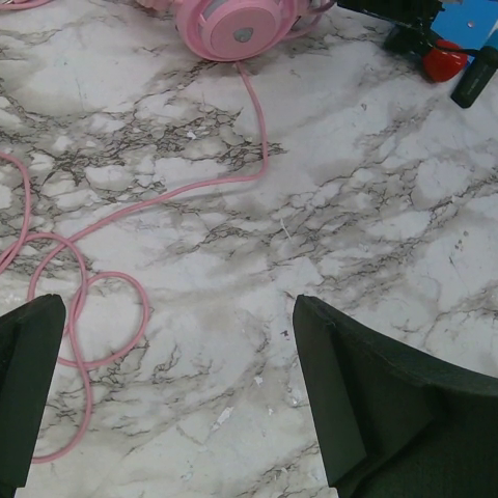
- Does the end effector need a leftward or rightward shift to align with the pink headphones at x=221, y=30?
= right
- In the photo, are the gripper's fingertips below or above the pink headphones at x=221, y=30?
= below
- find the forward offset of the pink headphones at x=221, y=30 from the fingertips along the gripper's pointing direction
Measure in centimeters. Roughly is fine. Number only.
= 26
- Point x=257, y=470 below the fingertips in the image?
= yes
